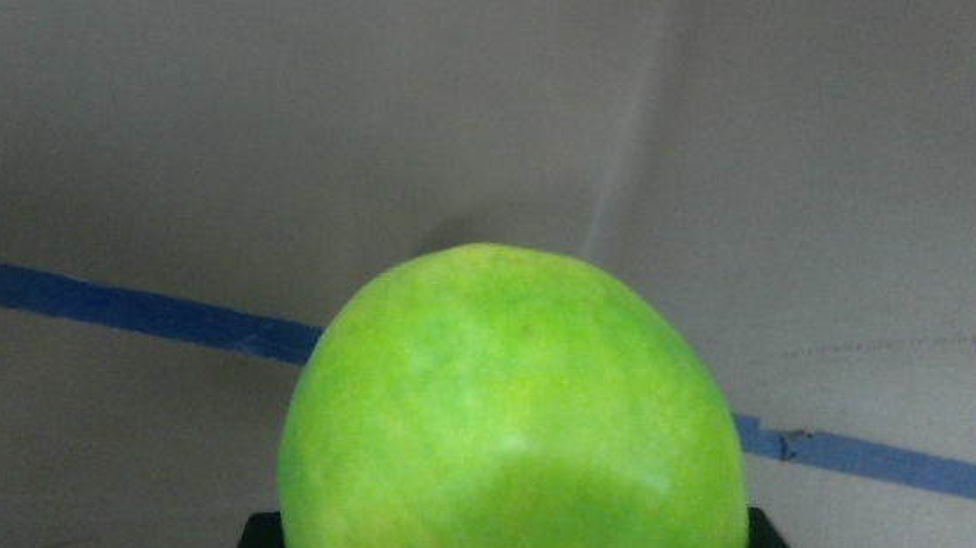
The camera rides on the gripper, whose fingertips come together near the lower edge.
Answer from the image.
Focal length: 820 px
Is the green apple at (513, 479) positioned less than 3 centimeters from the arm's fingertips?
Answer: nope
